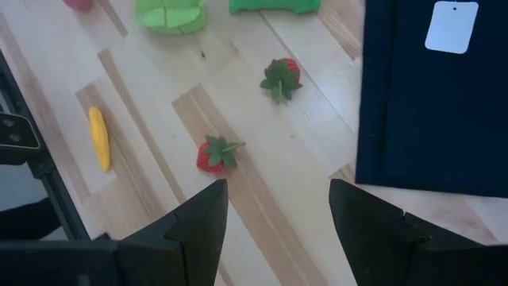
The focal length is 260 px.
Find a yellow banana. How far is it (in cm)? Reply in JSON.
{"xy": [98, 125], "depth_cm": 26.6}
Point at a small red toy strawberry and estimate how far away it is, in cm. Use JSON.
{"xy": [281, 82], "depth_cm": 23.8}
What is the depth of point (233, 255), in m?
0.242
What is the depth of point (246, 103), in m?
0.264
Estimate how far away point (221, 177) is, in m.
0.255
